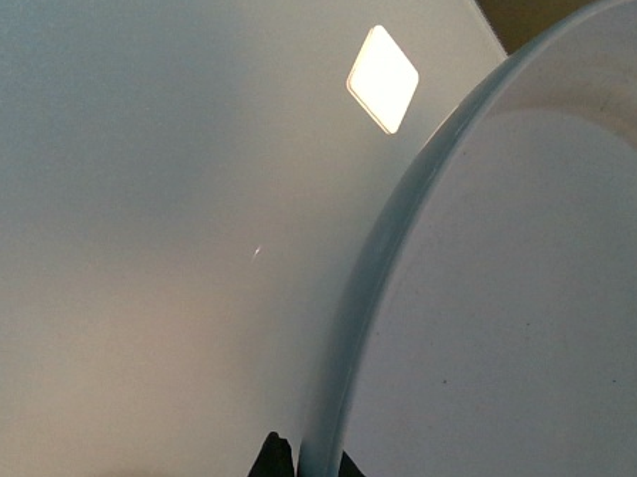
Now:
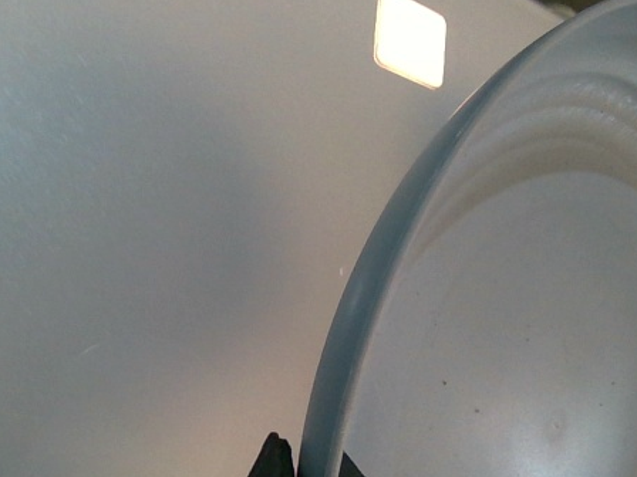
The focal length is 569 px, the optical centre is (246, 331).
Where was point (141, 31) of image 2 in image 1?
out of view
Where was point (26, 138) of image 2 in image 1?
out of view
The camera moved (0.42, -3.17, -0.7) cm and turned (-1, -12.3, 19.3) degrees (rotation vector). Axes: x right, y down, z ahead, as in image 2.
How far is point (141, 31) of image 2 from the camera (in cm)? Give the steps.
Same point in image 1: out of view, so can't triangulate
Estimated depth ≈ 39.0 cm
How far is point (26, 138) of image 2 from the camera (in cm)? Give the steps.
Same point in image 1: out of view, so can't triangulate
Estimated depth ≈ 34.4 cm
